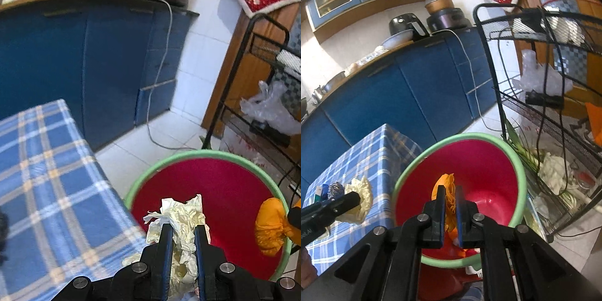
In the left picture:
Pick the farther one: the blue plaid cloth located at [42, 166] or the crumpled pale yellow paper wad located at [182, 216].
The blue plaid cloth
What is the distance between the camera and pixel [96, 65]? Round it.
74 cm
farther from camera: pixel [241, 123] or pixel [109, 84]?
Pixel [109, 84]
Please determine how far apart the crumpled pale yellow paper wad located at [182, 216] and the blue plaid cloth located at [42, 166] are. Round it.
20 cm
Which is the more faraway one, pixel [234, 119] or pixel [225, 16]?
Pixel [225, 16]
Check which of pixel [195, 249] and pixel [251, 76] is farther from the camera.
Pixel [251, 76]
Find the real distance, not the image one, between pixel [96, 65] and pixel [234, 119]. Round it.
59 cm
